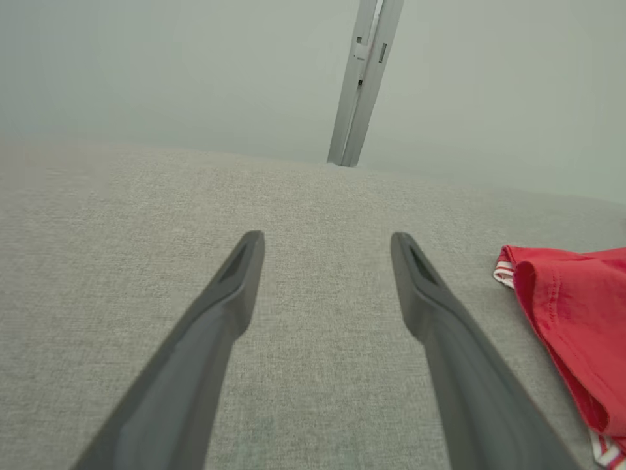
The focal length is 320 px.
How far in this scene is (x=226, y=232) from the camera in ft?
0.870

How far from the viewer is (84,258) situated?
222 millimetres

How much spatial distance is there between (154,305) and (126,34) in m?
0.588

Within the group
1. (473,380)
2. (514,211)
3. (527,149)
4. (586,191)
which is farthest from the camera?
(586,191)

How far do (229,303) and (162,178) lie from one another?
0.286 m

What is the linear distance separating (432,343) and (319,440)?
0.387 ft

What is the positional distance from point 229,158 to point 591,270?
0.371 m

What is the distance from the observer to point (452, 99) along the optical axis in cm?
67.4

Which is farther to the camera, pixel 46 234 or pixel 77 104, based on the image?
pixel 77 104

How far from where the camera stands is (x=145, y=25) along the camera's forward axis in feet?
1.790

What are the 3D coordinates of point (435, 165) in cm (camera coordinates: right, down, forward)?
(30.4, -17.4, 76.9)

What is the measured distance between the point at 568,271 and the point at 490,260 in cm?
6.9

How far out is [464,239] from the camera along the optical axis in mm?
316

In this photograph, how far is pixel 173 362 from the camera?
6.4cm

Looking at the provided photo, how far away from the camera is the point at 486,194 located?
0.433 m

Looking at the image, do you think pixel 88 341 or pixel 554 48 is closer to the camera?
pixel 88 341

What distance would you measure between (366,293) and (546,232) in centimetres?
27.4

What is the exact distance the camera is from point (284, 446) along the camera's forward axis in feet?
0.508

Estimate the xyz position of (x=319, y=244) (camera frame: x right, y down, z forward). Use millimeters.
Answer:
(7, 7, 272)

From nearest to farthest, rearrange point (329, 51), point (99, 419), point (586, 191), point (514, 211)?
point (99, 419), point (514, 211), point (329, 51), point (586, 191)

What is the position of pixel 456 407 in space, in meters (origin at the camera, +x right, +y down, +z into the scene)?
(0.028, 0.034, 0.062)

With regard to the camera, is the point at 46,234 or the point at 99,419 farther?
the point at 46,234

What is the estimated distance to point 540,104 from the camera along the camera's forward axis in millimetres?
694
